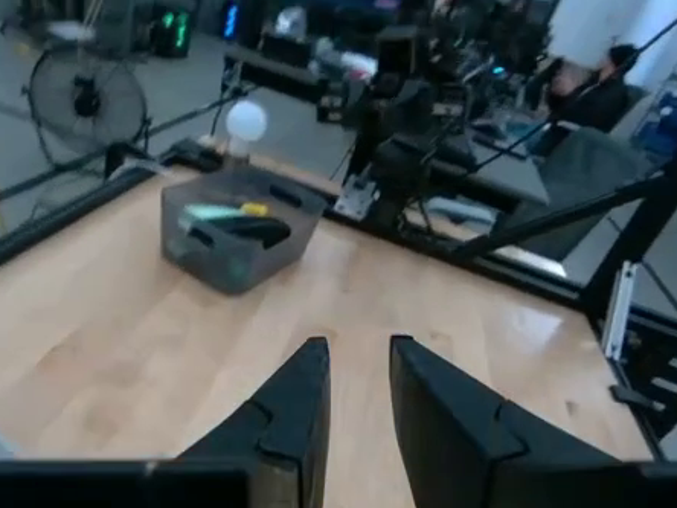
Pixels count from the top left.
does the surface at (641,130) sit further than 10 metres away from the lens
(yes/no) no
What is the distance between the camera and the surface at (558,191)? 1.51 metres
closer to camera: the surface at (330,293) or the surface at (186,110)? the surface at (330,293)
